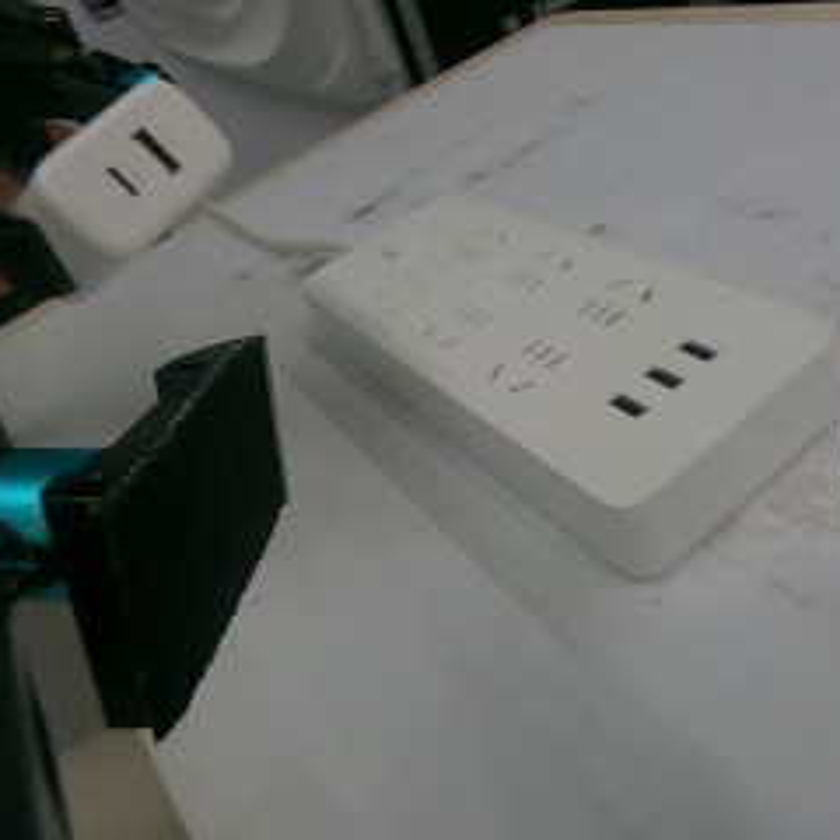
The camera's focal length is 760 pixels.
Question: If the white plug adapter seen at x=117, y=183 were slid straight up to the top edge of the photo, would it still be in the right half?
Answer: no

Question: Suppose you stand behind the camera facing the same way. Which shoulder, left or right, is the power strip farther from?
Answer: left

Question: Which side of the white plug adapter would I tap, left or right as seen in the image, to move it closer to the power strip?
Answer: left

